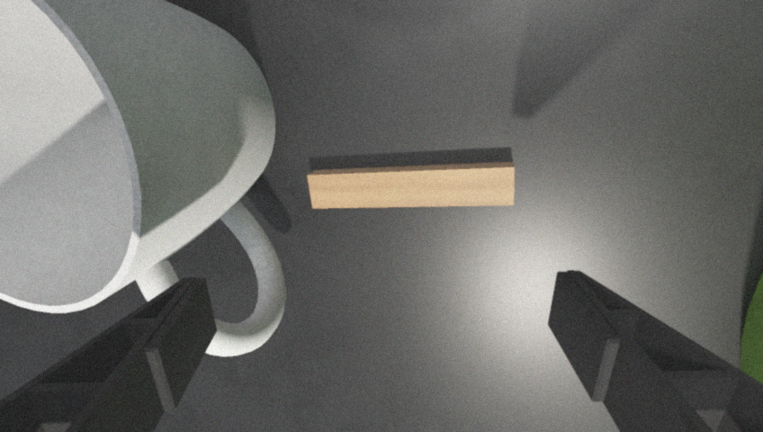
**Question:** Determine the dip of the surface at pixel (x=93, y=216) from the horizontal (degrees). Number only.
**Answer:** 84

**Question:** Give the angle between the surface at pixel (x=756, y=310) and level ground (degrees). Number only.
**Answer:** 82

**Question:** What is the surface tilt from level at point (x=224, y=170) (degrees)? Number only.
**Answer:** 85

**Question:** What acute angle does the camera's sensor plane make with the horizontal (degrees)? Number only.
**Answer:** 25

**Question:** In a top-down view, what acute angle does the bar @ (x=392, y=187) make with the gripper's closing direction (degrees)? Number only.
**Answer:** 5

